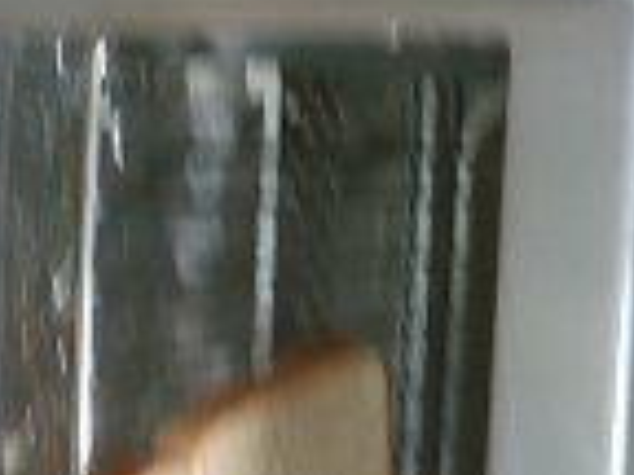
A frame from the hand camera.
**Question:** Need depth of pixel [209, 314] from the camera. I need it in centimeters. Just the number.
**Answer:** 40.7

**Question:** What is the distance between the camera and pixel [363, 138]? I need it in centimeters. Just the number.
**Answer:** 43.3

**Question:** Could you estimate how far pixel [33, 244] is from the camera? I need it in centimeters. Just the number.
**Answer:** 33.1

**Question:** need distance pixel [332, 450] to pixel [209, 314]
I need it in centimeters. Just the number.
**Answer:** 9.2

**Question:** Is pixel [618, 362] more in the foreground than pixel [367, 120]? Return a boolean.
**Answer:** true

